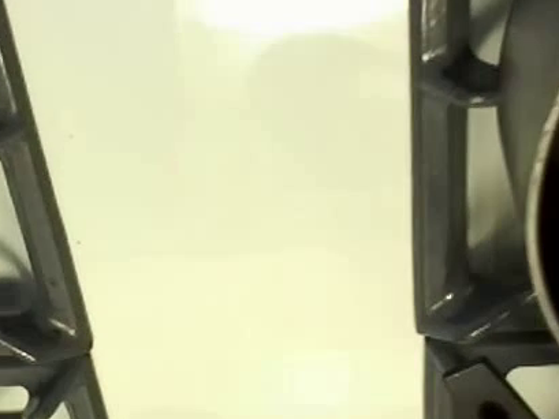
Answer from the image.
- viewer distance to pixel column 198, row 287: 42 cm
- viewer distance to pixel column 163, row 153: 39 cm
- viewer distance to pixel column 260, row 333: 43 cm
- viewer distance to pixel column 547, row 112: 25 cm
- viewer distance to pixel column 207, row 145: 38 cm
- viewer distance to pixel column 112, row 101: 37 cm
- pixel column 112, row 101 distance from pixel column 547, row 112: 18 cm
